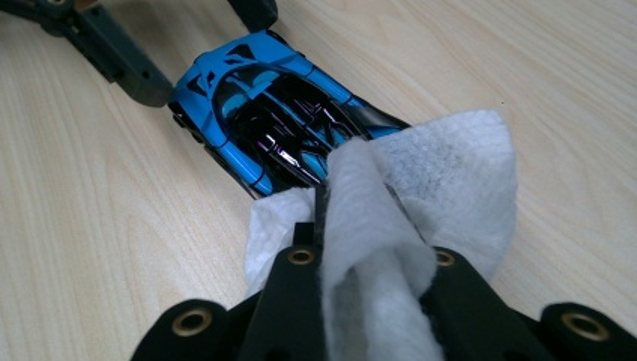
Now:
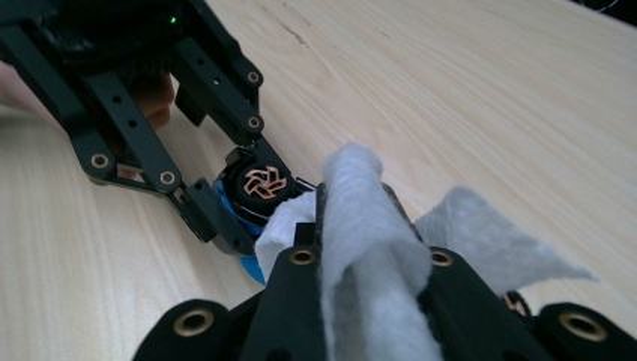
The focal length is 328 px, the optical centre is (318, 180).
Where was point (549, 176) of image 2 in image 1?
[543, 16]
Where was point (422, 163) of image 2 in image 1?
[396, 18]
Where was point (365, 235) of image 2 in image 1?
moved
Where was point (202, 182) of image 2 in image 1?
moved
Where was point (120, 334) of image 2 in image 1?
[96, 198]
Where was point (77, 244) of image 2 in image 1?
[52, 129]
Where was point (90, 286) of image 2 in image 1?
[67, 162]
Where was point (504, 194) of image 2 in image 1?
[486, 40]
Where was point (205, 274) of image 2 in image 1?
[169, 143]
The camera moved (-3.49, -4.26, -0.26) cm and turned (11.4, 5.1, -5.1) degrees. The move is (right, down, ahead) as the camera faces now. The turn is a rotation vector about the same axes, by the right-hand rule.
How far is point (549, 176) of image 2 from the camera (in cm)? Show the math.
Match in image 1: (543, 16)
Lens distortion: small
Corrected for the turn = (543, 16) rotated by (-11.4, -5.1, 5.1) degrees = (499, 114)
Disparity in y = 114 - 176 = -62 px
Pixels from centre = 114 - 180 = -66 px
Depth = (focal length * move down - pixels from centre * move ahead) / disparity = (328 * (-4.26) - (-66) * (-0.26)) / (-62) = (-1397.28 - 17.16) / (-62) = -1414.44 / (-62) = 22.8 cm
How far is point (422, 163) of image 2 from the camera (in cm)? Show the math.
Match in image 1: (396, 18)
Lens distortion: small
Corrected for the turn = (396, 18) rotated by (-11.4, -5.1, 5.1) degrees = (371, 100)
Disparity in y = 100 - 163 = -63 px
Pixels from centre = 100 - 180 = -80 px
Depth = (focal length * move down - pixels from centre * move ahead) / disparity = (328 * (-4.26) - (-80) * (-0.26)) / (-63) = (-1397.28 - 20.8) / (-63) = -1418.08 / (-63) = 22.5 cm
